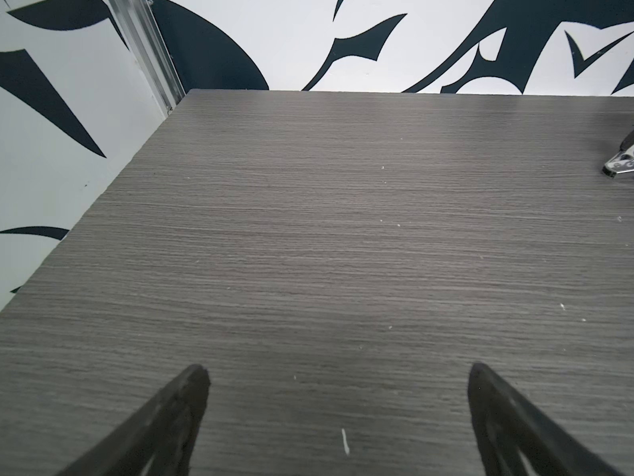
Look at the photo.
Which of these is closer to the viewer: the surface at (459, 216) or the surface at (609, 434)? The surface at (609, 434)
Which has the larger depth value, the surface at (466, 416) or the surface at (96, 80)? The surface at (96, 80)
Looking at this photo, what's the depth of the surface at (359, 433)? Roughly 5.6 inches
From the camera's point of view, which is nearer: the surface at (264, 309) or the surface at (71, 169)? The surface at (264, 309)
